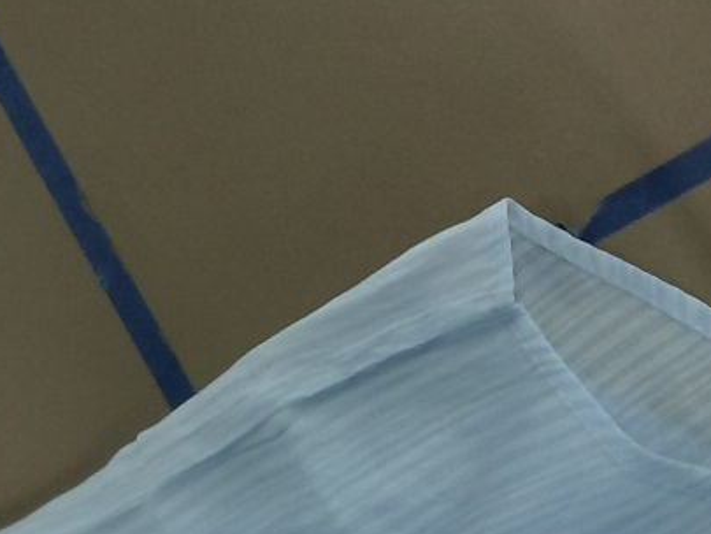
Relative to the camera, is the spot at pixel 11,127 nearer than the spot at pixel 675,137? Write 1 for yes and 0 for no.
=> 0
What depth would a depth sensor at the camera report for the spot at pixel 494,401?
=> around 22.4cm
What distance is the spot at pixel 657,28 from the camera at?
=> around 21.4cm
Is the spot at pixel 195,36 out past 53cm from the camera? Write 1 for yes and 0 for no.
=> 0
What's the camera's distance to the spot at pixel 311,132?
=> around 23.8cm
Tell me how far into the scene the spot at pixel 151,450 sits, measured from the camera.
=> around 24.4cm
